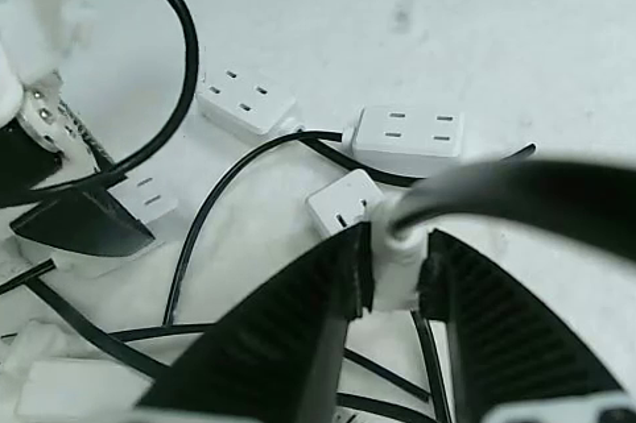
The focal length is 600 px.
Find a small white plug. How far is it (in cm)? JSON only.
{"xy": [341, 203], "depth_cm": 24.7}
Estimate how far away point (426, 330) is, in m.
0.226
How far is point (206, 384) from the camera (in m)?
0.084
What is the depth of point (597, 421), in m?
0.077
